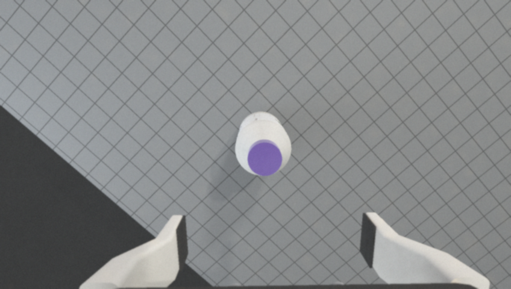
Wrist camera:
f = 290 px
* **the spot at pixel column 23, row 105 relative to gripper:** Left by 0.294 metres, up by 0.047 metres, forward by 0.217 metres.
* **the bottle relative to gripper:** Left by 0.004 metres, up by 0.026 metres, forward by 0.096 metres.
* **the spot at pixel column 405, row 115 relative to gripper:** Right by 0.180 metres, up by 0.033 metres, forward by 0.218 metres.
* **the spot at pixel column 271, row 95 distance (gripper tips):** 0.226 metres.
